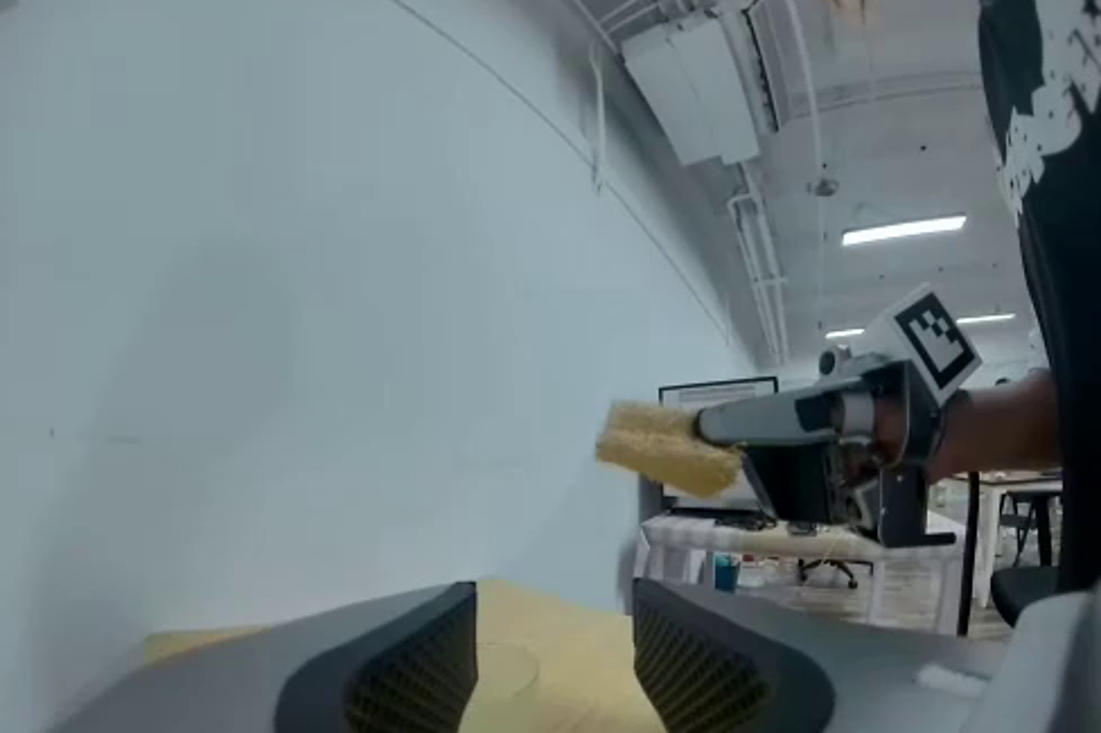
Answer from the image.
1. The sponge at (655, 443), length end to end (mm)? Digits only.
84
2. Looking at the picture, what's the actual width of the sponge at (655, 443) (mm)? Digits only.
47
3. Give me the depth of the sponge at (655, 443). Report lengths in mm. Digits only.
198
